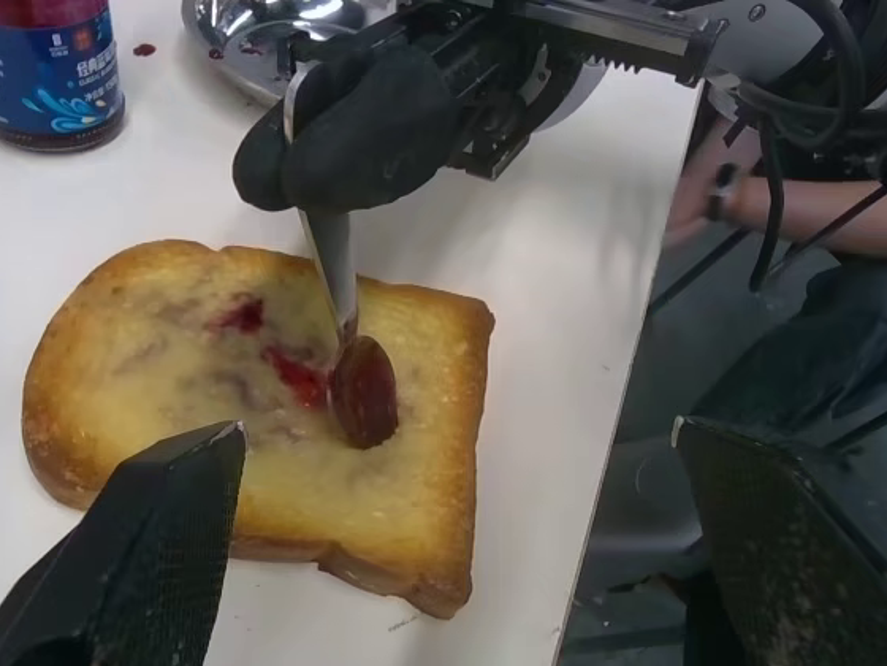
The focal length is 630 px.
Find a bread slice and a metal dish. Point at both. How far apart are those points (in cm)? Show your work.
Bread slice: at (181, 336), depth ≈ 20.0 cm
Metal dish: at (241, 35), depth ≈ 33.0 cm
Difference in the image plane ≈ 17.1 cm
Depth difference = 33.0 - 20.0 = 13.0 cm
Total distance = sqrt(difference in the image plane^2 + depth difference^2) = sqrt(17.1^2 + 13.0^2) = 21.5 cm
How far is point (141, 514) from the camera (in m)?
0.066
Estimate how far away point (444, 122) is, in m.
0.131
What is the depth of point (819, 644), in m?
0.068
